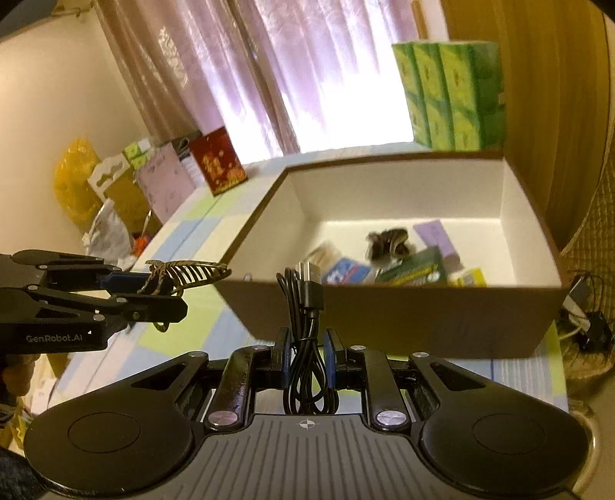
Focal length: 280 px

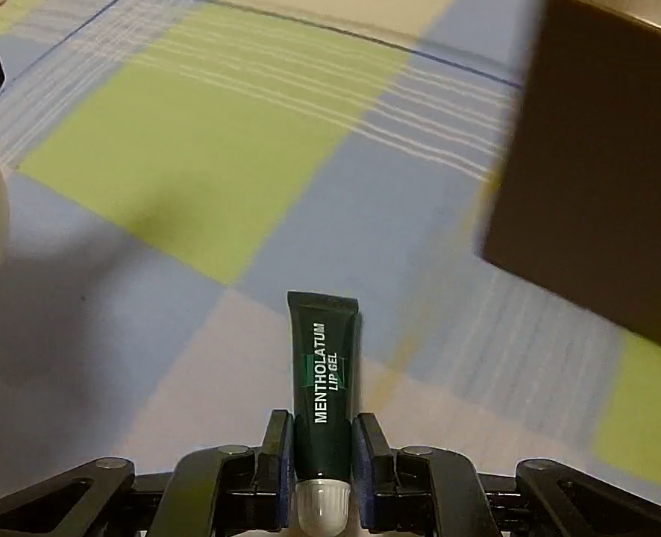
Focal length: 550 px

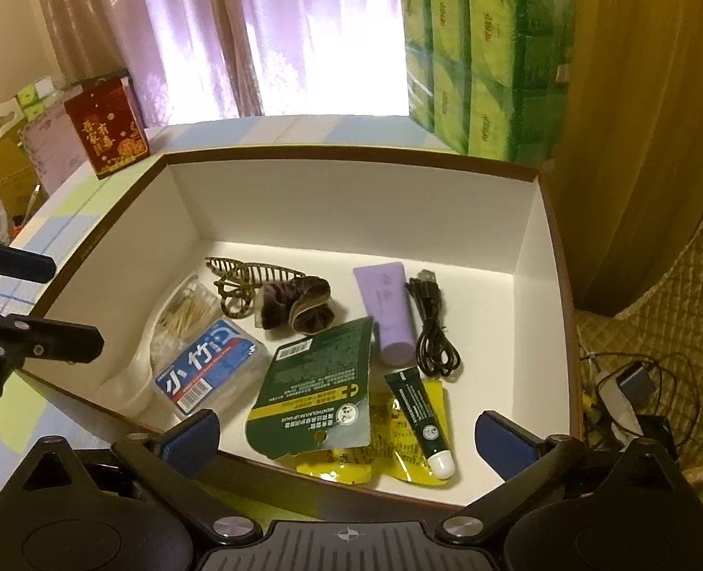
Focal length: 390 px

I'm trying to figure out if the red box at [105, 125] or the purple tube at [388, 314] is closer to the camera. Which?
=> It's the purple tube.
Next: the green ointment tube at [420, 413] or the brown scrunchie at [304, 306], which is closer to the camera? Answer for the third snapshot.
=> That's the green ointment tube.
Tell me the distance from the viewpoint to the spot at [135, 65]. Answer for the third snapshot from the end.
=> It's roughly 1344 mm from the lens.
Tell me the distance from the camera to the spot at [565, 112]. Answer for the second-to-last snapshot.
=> Around 139 mm.
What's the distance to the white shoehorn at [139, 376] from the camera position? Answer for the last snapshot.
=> Approximately 288 mm.
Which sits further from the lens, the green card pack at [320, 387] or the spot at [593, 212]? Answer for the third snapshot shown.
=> The spot at [593, 212], by depth.
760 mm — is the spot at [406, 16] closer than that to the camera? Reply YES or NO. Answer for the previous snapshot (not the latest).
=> YES
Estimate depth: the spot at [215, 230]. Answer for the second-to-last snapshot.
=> The depth is 224 mm.
